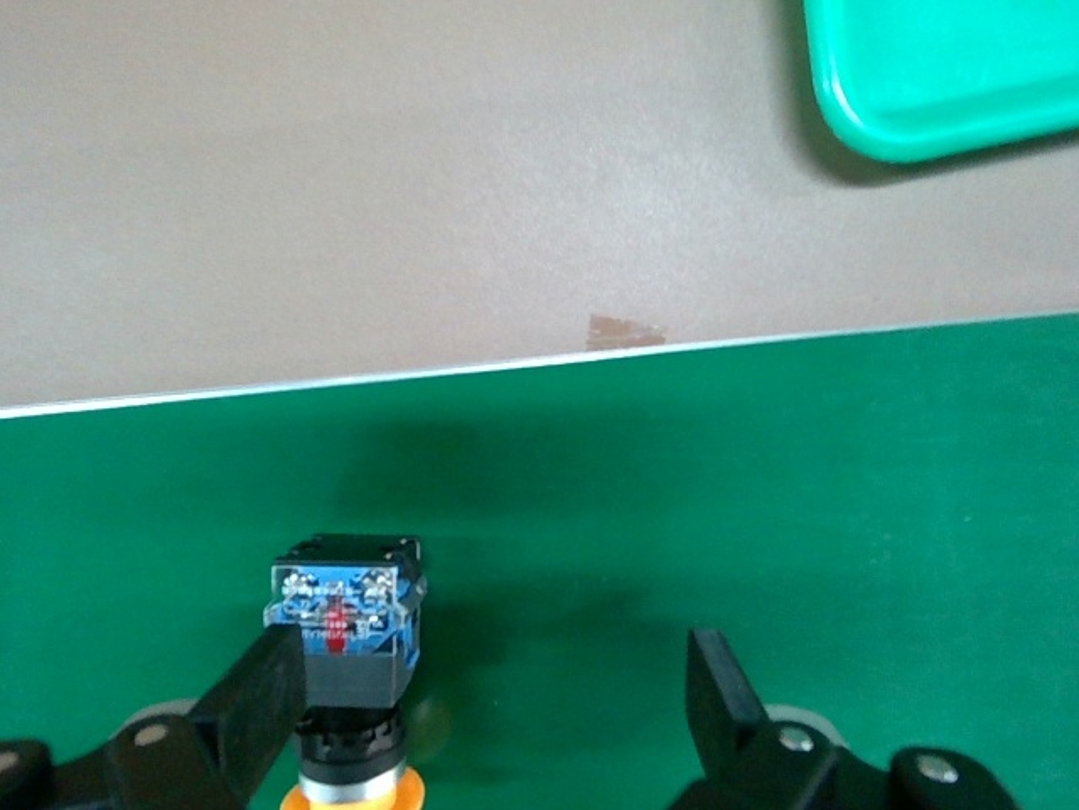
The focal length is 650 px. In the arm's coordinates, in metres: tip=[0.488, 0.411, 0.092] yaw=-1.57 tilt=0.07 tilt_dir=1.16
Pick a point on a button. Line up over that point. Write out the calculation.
Button: pixel (348, 633)
Spot straight below the gripper: (512, 601)
Error right in the image ≈ -0.036 m
Error up in the image ≈ 0.006 m, ignoring height (the point only appears below the landing spot because of the viewpoint)
Image right, in the arm's axes = (cos(yaw), sin(yaw)) = (cos(-1.57), sin(-1.57)) = (0.001, -1.000)
Image up, in the arm's axes = (-sin(yaw), cos(yaw)) = (1.000, 0.001)
Move = error right · image right + error up · image up = -0.036 · (0.001, -1.000) + 0.006 · (1.000, 0.001) = (0.006, 0.036) m
Goal = tip + move = (0.488, 0.411) + (0.006, 0.036) = (0.494, 0.447) m
Length of the move = √(0.006² + 0.036²) = 0.036 m
Lined up before moving (within 0.02 m)? 0.036 ≥ 0.02, so no
